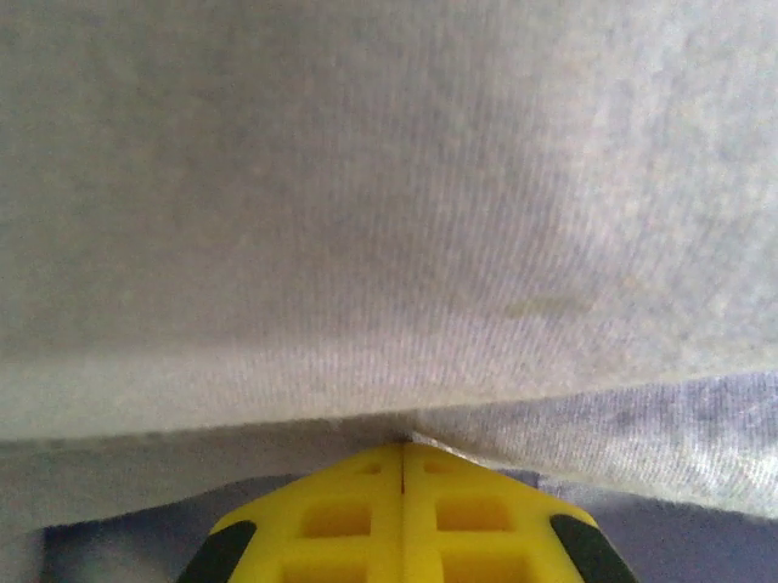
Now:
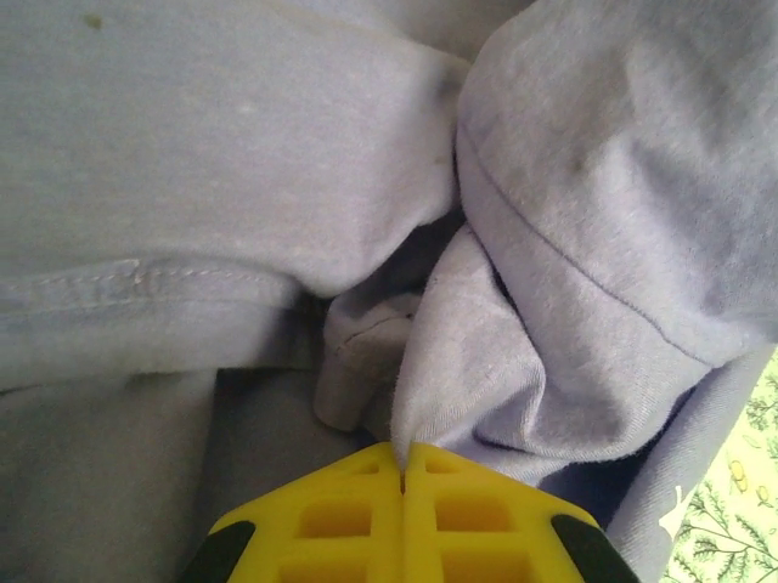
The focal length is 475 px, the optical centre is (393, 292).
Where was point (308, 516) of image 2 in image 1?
on the gripper
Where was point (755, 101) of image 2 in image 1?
moved
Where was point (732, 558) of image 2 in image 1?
out of view
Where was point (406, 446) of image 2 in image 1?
moved
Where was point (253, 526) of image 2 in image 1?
on the gripper
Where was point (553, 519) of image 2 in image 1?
on the gripper
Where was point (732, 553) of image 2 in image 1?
out of view
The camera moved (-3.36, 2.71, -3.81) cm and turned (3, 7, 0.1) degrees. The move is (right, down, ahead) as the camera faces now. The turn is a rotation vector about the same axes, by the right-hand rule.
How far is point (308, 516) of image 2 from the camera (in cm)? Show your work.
In image 1: it moves with the camera, so can't triangulate
Depth ≈ 7.0 cm
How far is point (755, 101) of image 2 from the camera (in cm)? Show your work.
In image 1: it moved, so can't triangulate
Depth ≈ 8.2 cm
